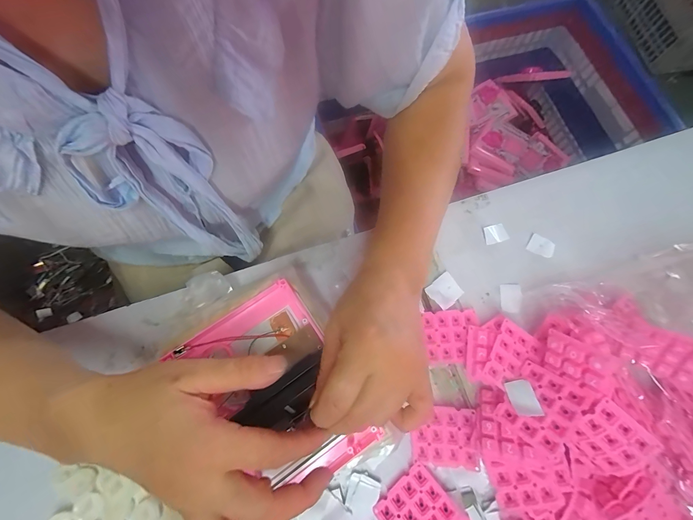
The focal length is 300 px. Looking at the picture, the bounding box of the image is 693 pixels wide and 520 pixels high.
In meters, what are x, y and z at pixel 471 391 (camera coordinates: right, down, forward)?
(0.123, 0.130, 0.298)

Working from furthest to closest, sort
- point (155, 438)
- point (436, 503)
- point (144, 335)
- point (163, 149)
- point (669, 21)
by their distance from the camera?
point (669, 21) → point (144, 335) → point (436, 503) → point (163, 149) → point (155, 438)

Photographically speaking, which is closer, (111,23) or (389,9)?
(111,23)

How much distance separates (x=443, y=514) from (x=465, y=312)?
0.580 ft

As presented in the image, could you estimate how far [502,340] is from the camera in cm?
27.9

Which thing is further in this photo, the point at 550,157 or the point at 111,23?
the point at 550,157

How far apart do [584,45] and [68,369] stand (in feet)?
4.07

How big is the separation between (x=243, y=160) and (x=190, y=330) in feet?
0.52

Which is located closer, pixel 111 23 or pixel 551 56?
pixel 111 23

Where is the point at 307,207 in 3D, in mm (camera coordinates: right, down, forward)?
(-51, -68, 395)

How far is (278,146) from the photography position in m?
0.25

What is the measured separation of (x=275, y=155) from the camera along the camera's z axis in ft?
0.85

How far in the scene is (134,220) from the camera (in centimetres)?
24.0

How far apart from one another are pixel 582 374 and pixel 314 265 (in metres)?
0.26

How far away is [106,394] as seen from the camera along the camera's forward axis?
0.598 feet

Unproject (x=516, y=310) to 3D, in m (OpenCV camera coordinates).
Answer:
(0.178, 0.052, 0.317)

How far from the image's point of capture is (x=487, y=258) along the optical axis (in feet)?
1.09

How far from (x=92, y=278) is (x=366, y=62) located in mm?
732

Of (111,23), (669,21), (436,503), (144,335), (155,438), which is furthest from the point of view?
(669,21)

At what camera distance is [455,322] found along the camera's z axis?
303 mm

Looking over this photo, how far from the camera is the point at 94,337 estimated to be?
0.994 ft

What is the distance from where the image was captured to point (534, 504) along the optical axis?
0.24 meters

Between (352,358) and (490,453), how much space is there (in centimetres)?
16.6
